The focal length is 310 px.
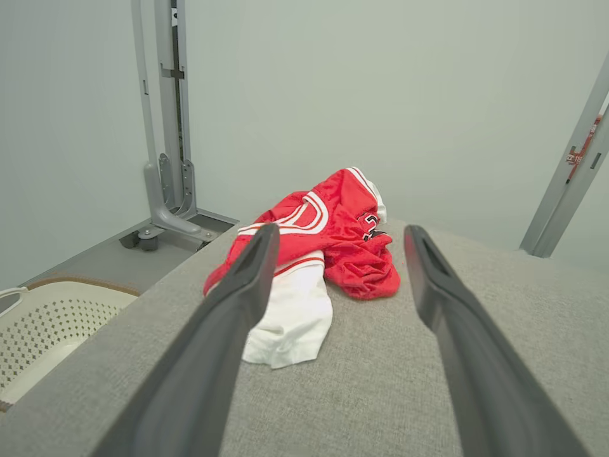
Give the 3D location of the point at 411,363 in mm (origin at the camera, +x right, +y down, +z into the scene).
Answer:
(91, 115, 258)

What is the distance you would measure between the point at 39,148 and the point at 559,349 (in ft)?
3.06

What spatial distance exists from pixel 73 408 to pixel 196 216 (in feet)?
2.99

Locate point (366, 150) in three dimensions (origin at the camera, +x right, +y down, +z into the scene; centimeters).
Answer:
(16.0, -20.0, 77.1)

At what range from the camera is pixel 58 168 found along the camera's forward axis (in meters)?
0.71

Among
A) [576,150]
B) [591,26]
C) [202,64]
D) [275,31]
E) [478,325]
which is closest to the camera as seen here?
[478,325]

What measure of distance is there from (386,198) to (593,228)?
0.48m

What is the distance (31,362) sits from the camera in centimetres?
67.5

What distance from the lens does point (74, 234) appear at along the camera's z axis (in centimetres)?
79.1

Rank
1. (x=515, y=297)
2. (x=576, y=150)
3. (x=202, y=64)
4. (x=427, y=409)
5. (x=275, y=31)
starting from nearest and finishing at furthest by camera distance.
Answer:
(x=427, y=409) < (x=515, y=297) < (x=576, y=150) < (x=275, y=31) < (x=202, y=64)

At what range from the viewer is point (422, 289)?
8.4 cm

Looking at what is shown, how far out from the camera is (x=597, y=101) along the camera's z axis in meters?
0.54

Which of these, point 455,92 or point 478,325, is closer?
point 478,325

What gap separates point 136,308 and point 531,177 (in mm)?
775

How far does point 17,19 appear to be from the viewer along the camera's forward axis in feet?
1.84

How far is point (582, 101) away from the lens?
55.1cm

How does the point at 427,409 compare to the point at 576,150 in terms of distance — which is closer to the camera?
the point at 427,409

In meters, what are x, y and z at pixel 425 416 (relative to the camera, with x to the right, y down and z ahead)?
(0.089, 0.140, 0.223)

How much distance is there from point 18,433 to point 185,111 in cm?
89.3

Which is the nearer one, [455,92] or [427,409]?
[427,409]

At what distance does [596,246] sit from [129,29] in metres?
1.23

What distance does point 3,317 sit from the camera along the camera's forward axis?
23.79 inches

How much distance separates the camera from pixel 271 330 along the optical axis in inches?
10.30
